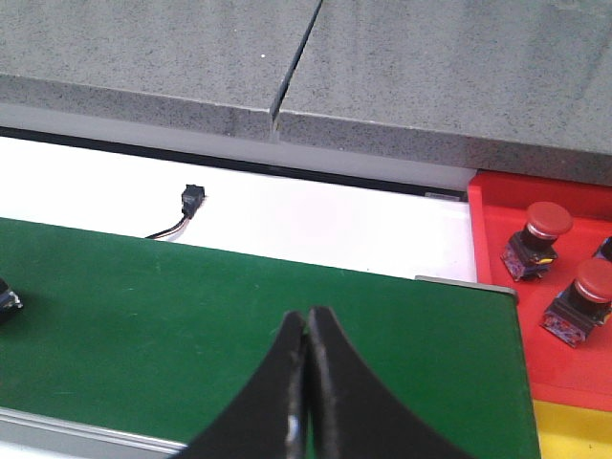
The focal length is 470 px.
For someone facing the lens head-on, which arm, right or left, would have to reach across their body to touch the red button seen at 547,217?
right
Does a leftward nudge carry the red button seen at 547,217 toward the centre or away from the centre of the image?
toward the centre
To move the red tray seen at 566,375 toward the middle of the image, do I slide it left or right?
left
